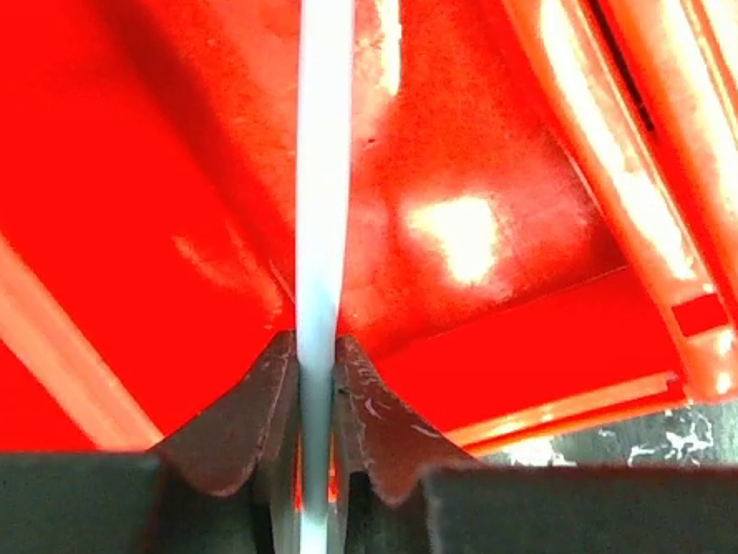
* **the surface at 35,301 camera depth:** 0.13 m
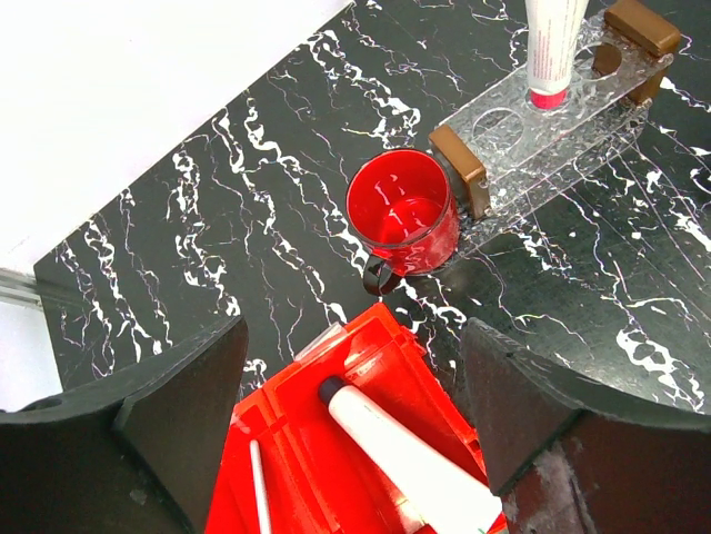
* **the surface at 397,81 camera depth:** 0.49 m
